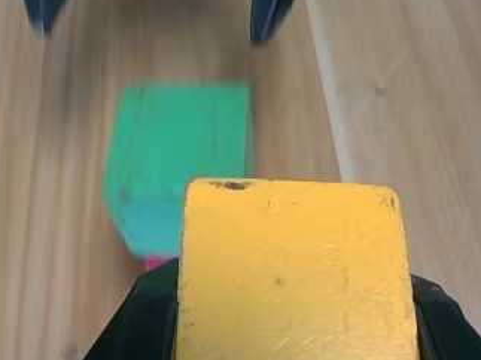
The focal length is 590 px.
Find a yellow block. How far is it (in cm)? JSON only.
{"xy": [297, 304], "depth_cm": 9.1}
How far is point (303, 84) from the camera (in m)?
0.277
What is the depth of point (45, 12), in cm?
19.0
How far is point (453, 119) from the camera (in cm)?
26.1
